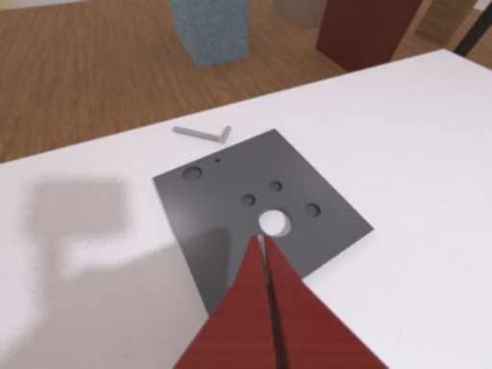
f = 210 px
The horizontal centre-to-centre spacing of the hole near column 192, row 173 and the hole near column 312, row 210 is 0.113m.
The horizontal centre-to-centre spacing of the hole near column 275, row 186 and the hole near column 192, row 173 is 0.079m.
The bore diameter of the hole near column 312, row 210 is 0.013m.
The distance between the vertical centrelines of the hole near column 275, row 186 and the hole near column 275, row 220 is 0.034m.
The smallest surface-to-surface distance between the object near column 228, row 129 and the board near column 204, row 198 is 0.011m.
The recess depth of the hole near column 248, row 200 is 0.006m.
